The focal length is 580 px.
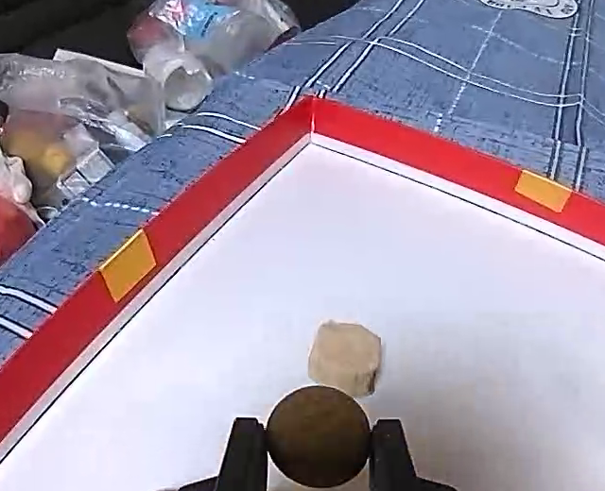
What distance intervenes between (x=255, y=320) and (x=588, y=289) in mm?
137

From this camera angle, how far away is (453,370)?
0.635 feet

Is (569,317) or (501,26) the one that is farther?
(501,26)

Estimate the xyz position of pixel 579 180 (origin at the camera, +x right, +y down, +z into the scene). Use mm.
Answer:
(142, -35, 275)

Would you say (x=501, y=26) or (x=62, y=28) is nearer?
(x=501, y=26)

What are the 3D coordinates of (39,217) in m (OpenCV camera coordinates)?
(-0.324, -0.038, 0.668)

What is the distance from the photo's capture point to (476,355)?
19.8cm

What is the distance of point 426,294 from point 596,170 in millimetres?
132

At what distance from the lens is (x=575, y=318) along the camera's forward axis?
0.693 feet

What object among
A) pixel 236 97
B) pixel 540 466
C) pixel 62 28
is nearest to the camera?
pixel 540 466

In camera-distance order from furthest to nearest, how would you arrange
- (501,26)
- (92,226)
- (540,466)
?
(501,26), (92,226), (540,466)

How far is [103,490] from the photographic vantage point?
0.521ft

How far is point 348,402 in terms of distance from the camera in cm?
11.2

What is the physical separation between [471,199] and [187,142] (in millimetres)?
140

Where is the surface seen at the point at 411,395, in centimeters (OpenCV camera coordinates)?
(3.6, 4.9, 18.6)

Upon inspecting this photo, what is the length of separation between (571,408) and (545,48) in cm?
32.5

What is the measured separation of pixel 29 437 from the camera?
170 millimetres

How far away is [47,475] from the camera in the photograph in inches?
6.33

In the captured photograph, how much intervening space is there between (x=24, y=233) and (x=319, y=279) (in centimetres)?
50.2

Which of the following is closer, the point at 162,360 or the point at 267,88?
the point at 162,360

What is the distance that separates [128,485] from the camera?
0.161 metres

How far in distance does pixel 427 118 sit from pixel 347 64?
8.4 cm

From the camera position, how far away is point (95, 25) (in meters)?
0.896
